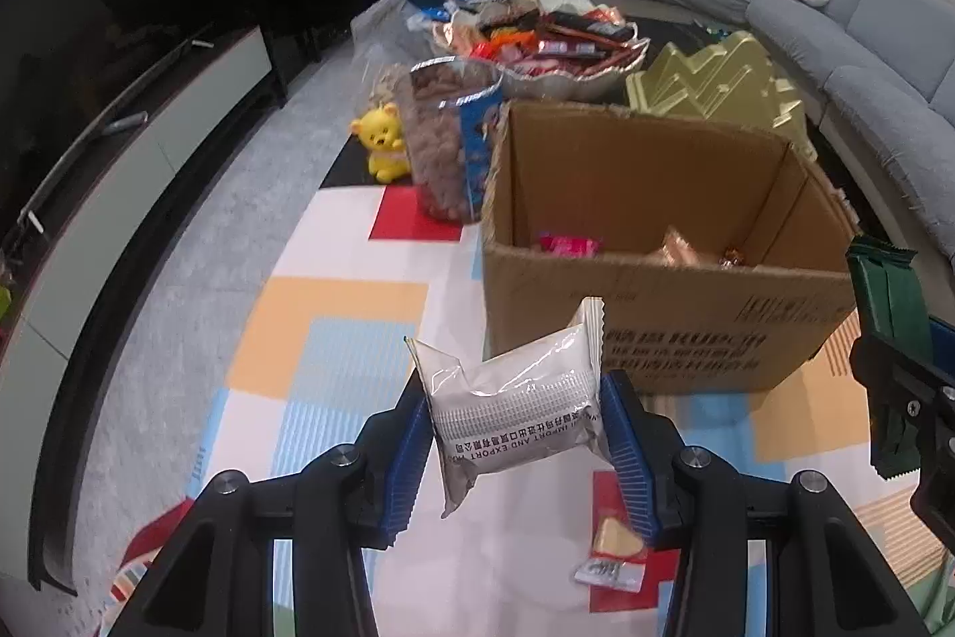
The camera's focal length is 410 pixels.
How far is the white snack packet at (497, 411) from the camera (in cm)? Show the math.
Actual span ≈ 4.2 cm
Edge pixels: (434, 426), (598, 388)
Span in pixels = sqrt((598 - 434)^2 + (426 - 388)^2) = 168 px
Distance from the camera = focal length * actual span / span in pixels = 410 * 4.2 / 168 = 10.2 cm
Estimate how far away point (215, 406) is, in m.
0.284
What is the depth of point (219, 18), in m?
1.123
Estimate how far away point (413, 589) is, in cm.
21.1
